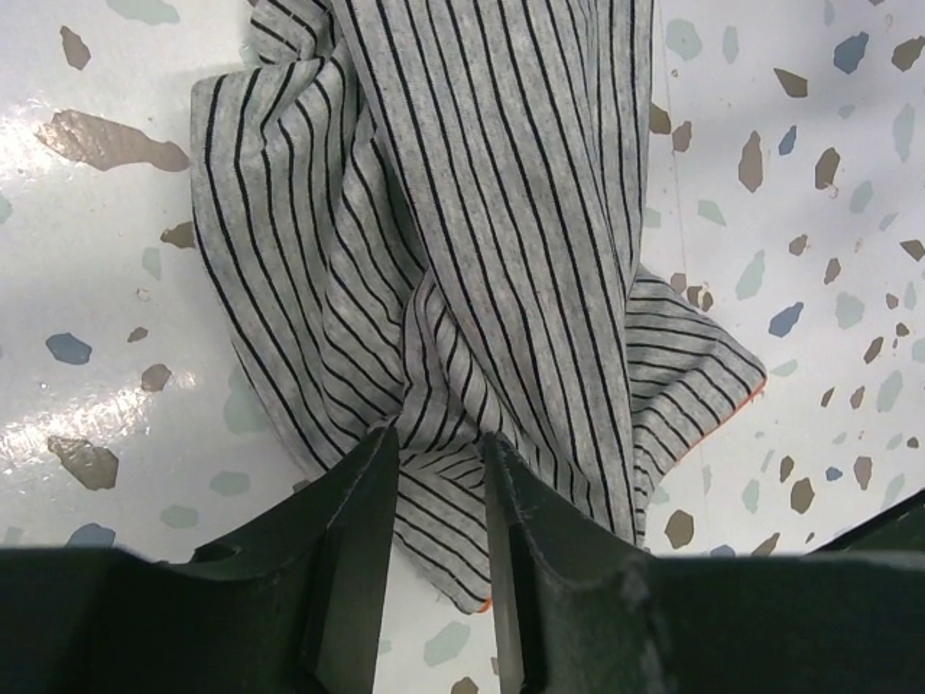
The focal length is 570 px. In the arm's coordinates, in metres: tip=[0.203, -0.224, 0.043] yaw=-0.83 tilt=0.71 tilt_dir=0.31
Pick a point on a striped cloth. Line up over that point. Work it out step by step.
Striped cloth: at (419, 181)
Where the gripper would land: (429, 431)
Gap right in the image ≈ -0.006 m
Gap up in the image ≈ 0.066 m
Image right, in the arm's axes = (cos(yaw), sin(yaw)) = (cos(-0.83), sin(-0.83)) = (0.675, -0.738)
Image up, in the arm's axes = (-sin(yaw), cos(yaw)) = (0.738, 0.675)
Move = gap right × image right + gap up × image up = -0.006 × (0.675, -0.738) + 0.066 × (0.738, 0.675) = (0.045, 0.049) m
New position = tip + move = (0.203, -0.224) + (0.045, 0.049) = (0.248, -0.175) m
Distance to move = √(0.045² + 0.049²) = 0.067 m
Already lined up (within 0.02 m)? 0.067 ≥ 0.02, so no
